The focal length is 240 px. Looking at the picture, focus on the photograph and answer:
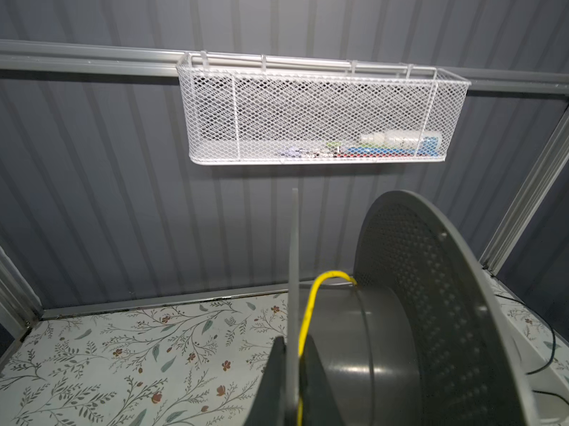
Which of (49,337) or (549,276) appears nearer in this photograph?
(49,337)

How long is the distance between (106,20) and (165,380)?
53.7 cm

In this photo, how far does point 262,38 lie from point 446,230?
1.271ft

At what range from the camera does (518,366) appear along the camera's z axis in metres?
0.065

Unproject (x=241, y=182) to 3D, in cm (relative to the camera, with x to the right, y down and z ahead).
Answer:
(-8.6, -5.8, 48.4)

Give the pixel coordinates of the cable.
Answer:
(307,313)

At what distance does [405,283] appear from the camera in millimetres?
125

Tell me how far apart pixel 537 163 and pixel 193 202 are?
0.804 meters

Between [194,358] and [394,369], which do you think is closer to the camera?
[394,369]

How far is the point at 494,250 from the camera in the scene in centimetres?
68.1

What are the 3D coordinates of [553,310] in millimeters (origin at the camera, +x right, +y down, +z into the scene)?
(660, 224, 563)

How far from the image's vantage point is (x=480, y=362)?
0.076 metres

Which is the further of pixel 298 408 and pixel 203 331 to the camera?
pixel 203 331

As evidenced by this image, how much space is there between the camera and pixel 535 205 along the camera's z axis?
582mm

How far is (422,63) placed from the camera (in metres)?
0.416

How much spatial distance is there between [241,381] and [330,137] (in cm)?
42.6

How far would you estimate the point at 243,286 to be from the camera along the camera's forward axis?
0.632 meters

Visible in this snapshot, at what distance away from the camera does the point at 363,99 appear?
346 mm
